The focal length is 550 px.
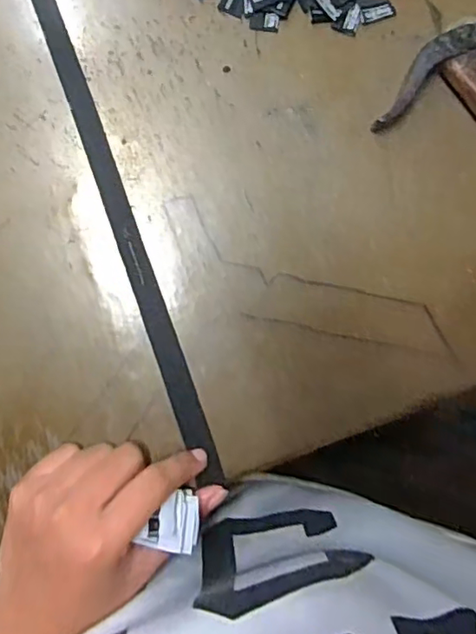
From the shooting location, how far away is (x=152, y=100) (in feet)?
1.134

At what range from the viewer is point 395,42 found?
35.7 cm

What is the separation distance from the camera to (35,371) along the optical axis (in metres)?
0.358

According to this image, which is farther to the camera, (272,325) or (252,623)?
(272,325)

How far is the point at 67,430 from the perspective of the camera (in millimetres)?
359

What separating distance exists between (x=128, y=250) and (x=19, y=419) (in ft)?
0.406

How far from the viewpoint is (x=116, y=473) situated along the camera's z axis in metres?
0.328

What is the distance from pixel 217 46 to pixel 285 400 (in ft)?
0.764

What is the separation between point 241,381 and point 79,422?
0.103 meters

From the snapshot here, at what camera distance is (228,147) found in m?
0.353

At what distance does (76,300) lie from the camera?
0.354m

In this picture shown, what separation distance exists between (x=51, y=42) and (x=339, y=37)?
0.653 feet

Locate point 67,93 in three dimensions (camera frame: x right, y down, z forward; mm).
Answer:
(-115, -149, 338)

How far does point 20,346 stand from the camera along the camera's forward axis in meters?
0.356

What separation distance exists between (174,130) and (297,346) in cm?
15.8

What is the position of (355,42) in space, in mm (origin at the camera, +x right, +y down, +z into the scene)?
(81, -187, 356)

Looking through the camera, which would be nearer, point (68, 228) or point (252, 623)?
point (252, 623)

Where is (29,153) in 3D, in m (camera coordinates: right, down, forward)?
(-0.139, -0.108, 0.342)

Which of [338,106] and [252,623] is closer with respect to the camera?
[252,623]

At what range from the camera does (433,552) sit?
13.52 inches

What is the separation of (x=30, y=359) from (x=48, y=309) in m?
0.033
